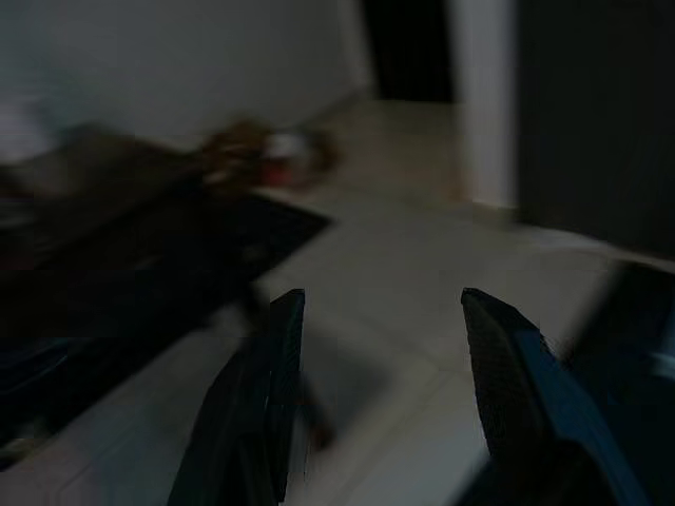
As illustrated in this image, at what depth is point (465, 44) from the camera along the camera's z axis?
1.04 meters

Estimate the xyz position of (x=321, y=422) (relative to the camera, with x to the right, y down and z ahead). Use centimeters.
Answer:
(-3.4, 35.5, 88.0)

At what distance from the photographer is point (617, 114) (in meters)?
0.91

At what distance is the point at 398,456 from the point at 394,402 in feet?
0.36

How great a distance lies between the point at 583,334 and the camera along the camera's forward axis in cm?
90.2

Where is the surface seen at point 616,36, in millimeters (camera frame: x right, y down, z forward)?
(548, -418, 845)

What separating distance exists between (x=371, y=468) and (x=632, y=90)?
2.994ft

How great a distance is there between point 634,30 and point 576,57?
0.10 metres

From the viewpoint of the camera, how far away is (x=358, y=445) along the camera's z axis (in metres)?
0.85

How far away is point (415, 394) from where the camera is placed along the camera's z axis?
2.937 ft

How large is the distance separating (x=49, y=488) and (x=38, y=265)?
0.76 metres

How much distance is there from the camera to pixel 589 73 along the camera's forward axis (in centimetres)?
90.3

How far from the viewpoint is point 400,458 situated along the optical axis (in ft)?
2.67

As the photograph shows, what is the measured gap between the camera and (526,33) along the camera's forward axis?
0.94m

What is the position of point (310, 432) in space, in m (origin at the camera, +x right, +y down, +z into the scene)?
(-0.056, 0.376, 0.876)

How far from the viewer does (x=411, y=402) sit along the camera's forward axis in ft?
2.90

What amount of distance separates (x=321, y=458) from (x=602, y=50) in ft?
3.27
